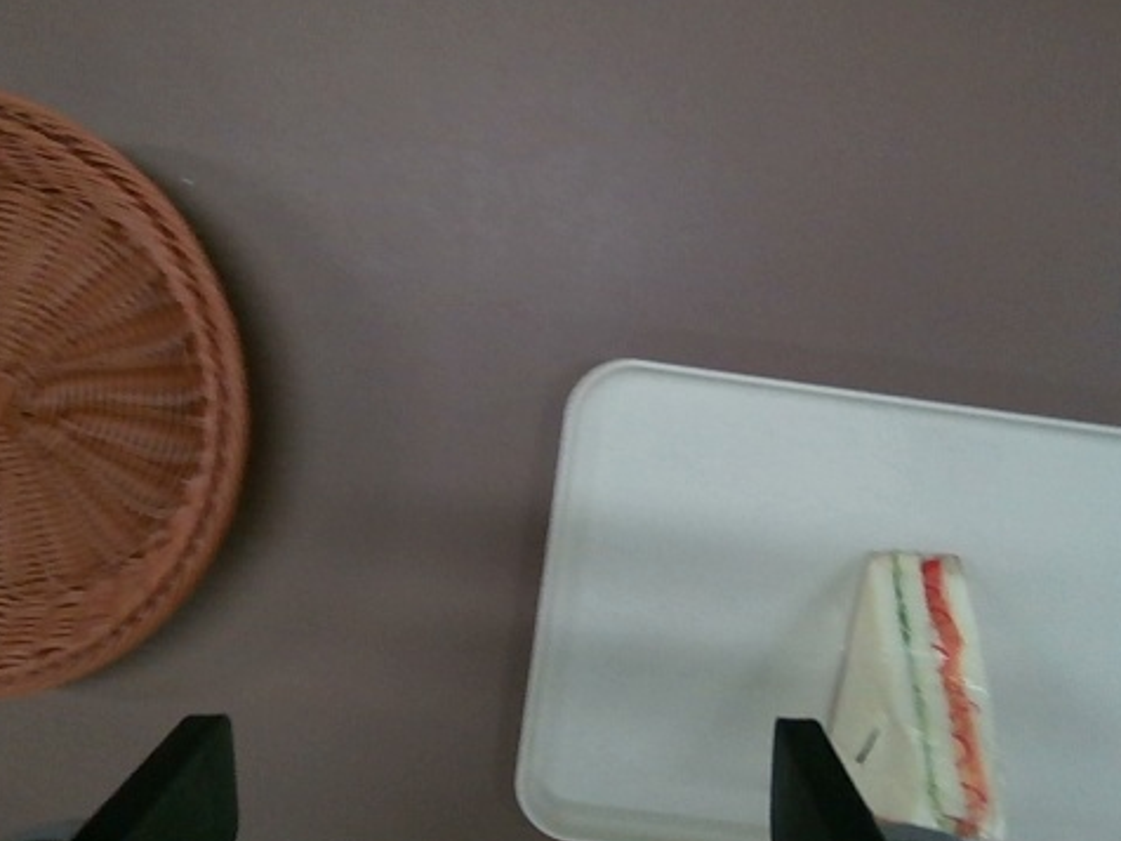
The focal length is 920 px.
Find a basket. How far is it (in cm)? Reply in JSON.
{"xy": [36, 399], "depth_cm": 47.2}
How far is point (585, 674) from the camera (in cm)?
49.7
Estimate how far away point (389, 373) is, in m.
0.483
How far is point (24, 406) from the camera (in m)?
0.473
